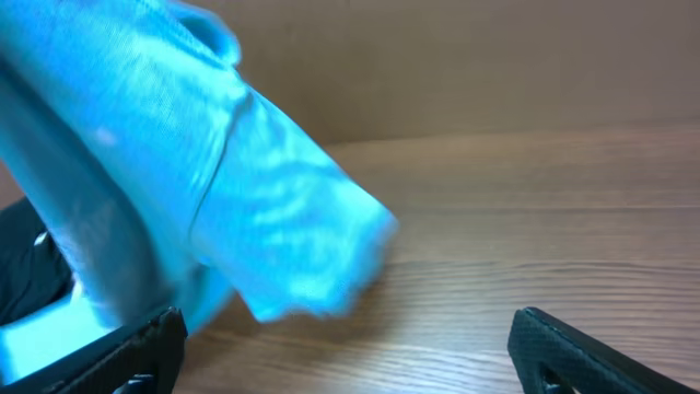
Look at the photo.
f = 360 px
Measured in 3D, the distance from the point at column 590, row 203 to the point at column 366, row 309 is 36.1 cm.
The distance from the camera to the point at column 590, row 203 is 51.6 cm.
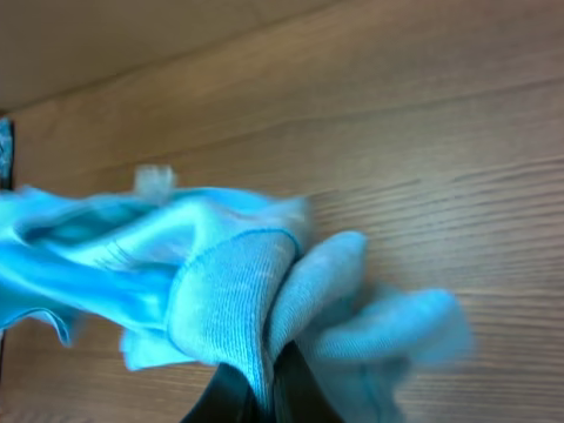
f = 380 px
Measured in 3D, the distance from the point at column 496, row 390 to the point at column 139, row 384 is 42.1 cm.
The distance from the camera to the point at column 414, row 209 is 42.0 cm.
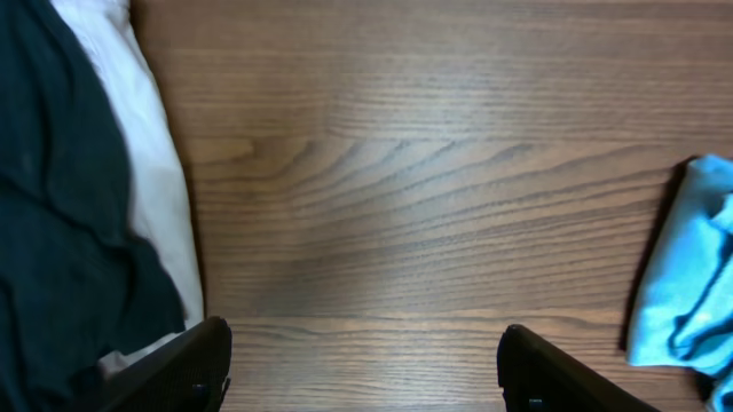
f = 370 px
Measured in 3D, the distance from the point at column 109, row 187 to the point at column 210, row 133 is 6.5 cm.
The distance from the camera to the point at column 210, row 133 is 24.0 cm.
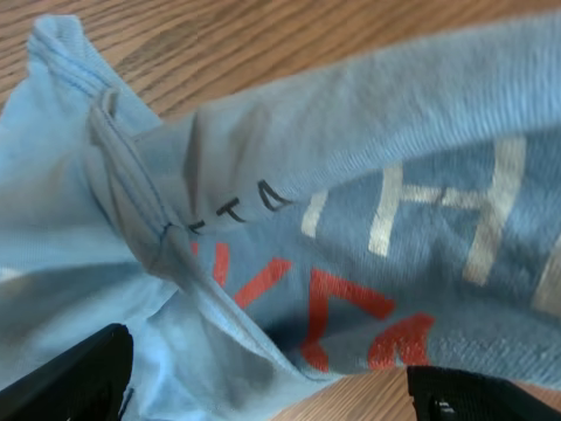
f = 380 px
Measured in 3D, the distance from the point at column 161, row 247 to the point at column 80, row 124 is 10.9 cm.
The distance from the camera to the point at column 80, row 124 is 18.9 cm.
